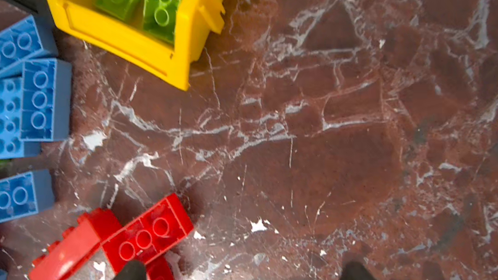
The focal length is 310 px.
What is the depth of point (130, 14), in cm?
26.6
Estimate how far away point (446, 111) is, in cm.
23.5
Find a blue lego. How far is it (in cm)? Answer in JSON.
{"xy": [45, 74], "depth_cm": 27.0}
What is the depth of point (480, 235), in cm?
22.4
